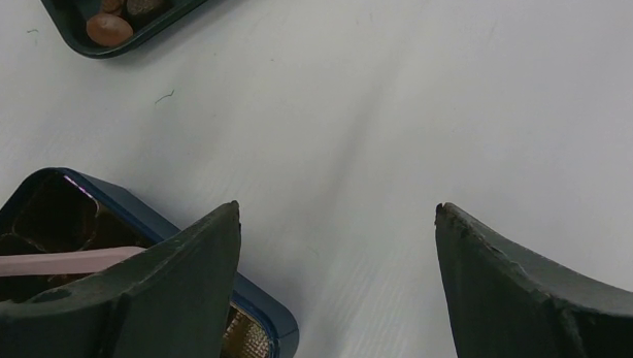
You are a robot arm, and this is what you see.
Pixel (111, 131) has a depth from the camera of 33.4 centimeters.
The Euclidean distance from pixel (150, 262) to pixel (6, 5) measures 39.4 centimeters.
The estimated depth of pixel (90, 183) from the camera is 27.0 centimeters.
